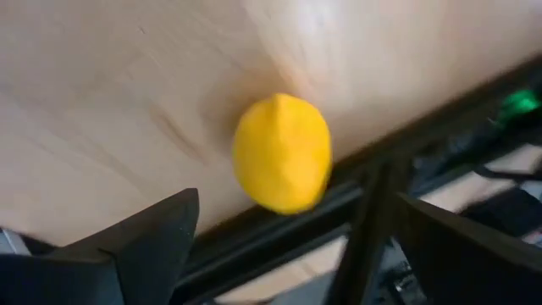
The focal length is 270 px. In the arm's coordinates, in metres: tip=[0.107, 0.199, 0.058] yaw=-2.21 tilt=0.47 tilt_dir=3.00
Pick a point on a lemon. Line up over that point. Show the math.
Lemon: pixel (283, 138)
Where the gripper would land: (284, 160)
Error right in the image: about 0.001 m
Error up in the image: about 0.008 m
Image right, in the arm's axes = (cos(yaw), sin(yaw)) = (cos(-2.21), sin(-2.21)) = (-0.597, -0.803)
Image up, in the arm's axes = (-sin(yaw), cos(yaw)) = (0.803, -0.597)
Move = error right * image right + error up * image up = 0.001 * (-0.597, -0.803) + 0.008 * (0.803, -0.597) = (0.006, -0.006) m
New position = tip + move = (0.107, 0.199) + (0.006, -0.006) = (0.113, 0.193) m
Distance to move = sqrt(0.006^2 + (-0.006)^2) = 0.008 m
Already lined up (within 0.02 m)? 0.008 < 0.02, so yes
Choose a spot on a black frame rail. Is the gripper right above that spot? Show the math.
Black frame rail: pixel (262, 238)
Where the gripper would land: (284, 160)
Error right in the image: about -0.007 m
Error up in the image: about -0.109 m
Image right, in the arm's axes = (cos(yaw), sin(yaw)) = (cos(-2.21), sin(-2.21)) = (-0.597, -0.803)
Image up, in the arm's axes = (-sin(yaw), cos(yaw)) = (0.803, -0.597)
Move = error right * image right + error up * image up = -0.007 * (-0.597, -0.803) + (-0.109) * (0.803, -0.597) = (-0.083, 0.071) m
New position = tip + move = (0.107, 0.199) + (-0.083, 0.071) = (0.024, 0.270) m
Distance to move = sqrt((-0.083)^2 + 0.071^2) = 0.109 m
Lined up (within 0.02 m)? 0.109 >= 0.02, so no
